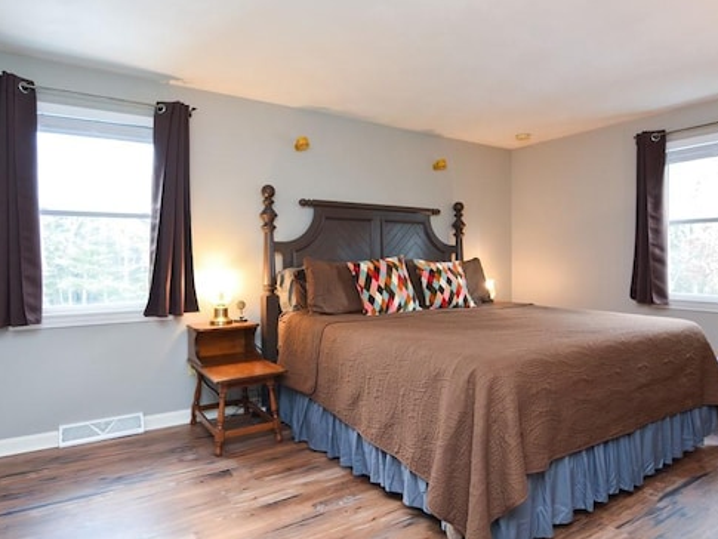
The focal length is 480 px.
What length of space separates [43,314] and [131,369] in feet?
2.04

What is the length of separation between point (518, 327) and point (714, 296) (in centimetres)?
212

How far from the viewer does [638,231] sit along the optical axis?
155 inches

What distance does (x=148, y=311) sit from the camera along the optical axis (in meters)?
3.18

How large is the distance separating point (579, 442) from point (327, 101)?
283cm

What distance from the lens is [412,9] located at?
7.44ft

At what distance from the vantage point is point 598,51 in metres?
2.70

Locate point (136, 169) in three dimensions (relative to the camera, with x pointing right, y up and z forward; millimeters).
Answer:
(-1503, 681, 3270)

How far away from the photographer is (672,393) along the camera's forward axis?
2540 mm

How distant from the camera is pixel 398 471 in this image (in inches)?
89.8

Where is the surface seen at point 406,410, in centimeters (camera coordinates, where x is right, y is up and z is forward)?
(22, -64, 218)

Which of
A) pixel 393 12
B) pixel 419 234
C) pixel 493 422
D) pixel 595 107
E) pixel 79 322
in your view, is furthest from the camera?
pixel 419 234

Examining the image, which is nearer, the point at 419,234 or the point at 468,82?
the point at 468,82

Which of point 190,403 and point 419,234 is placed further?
point 419,234

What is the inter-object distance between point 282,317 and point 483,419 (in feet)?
6.33

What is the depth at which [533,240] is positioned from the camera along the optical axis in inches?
197

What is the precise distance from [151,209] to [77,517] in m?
1.82

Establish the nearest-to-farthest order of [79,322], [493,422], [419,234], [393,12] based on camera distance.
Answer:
1. [493,422]
2. [393,12]
3. [79,322]
4. [419,234]

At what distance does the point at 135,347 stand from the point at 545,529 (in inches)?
105

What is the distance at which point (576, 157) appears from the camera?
455 centimetres

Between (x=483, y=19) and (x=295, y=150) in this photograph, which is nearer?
(x=483, y=19)

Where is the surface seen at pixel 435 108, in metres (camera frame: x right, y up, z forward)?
(0.62, 1.29, 3.78)

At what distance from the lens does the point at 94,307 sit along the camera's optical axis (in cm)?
315
